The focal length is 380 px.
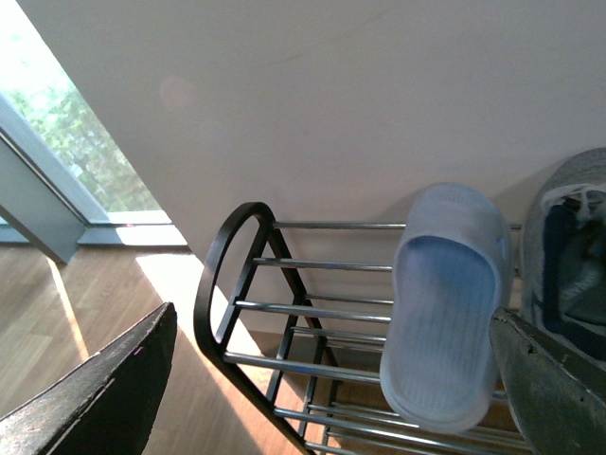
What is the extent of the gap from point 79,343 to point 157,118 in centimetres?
105.0

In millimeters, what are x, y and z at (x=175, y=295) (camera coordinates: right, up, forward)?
(-418, -208, 1236)

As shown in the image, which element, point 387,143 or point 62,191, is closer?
point 387,143

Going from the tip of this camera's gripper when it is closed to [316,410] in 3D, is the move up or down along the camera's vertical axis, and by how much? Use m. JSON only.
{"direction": "down", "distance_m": 0.301}

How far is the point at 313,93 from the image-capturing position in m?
0.369

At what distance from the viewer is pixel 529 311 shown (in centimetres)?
23.9

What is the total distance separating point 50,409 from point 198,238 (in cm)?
56.6

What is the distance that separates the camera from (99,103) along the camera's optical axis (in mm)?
454

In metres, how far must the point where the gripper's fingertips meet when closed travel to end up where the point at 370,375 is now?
0.233

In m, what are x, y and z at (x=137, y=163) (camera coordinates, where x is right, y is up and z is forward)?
(-0.228, 0.094, 0.518)

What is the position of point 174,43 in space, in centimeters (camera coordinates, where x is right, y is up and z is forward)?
(-12.5, 18.4, 36.6)

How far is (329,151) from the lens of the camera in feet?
1.364

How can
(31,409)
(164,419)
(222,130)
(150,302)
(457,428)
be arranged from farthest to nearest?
(150,302) → (164,419) → (222,130) → (457,428) → (31,409)

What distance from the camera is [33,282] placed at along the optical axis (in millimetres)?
1494

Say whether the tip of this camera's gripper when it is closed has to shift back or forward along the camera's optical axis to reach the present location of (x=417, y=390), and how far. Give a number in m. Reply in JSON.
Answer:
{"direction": "forward", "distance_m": 0.173}

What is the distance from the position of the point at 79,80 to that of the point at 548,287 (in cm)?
50.7

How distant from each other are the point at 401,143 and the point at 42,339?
4.566 ft

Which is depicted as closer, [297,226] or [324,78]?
[324,78]

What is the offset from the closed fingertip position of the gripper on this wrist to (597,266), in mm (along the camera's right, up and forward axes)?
(174, 1, 130)

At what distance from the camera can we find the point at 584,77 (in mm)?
297

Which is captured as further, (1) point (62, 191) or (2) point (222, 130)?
(1) point (62, 191)

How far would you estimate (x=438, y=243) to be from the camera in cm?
35.2

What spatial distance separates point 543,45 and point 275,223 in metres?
0.314

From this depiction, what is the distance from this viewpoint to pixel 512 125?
34.2 centimetres

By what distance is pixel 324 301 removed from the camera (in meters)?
0.636

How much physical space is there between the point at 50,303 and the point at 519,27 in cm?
160.1

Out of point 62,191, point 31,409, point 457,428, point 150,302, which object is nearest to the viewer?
point 31,409
